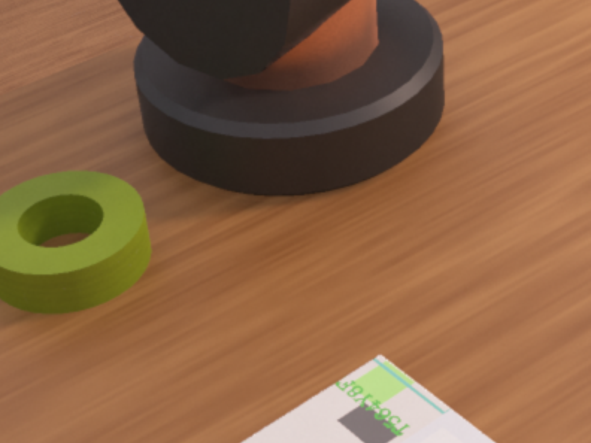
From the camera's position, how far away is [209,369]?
505mm

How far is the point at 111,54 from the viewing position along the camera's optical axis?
2.211 ft

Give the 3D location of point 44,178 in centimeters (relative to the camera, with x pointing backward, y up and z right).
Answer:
(-56.9, 1.7, -9.7)

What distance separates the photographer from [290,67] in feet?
1.86

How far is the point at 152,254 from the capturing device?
0.56m

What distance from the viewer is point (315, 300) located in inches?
20.79

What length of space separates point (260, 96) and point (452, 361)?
0.14 meters

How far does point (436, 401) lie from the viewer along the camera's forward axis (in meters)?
0.38

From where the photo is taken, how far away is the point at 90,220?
0.56 m

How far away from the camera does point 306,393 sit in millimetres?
491

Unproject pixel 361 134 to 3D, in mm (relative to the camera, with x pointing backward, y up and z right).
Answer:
(-563, 34, 26)

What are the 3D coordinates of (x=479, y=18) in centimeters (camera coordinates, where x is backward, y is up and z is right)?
(-67.4, 9.4, 8.6)

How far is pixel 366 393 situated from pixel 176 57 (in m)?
0.23

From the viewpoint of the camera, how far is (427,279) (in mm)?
532
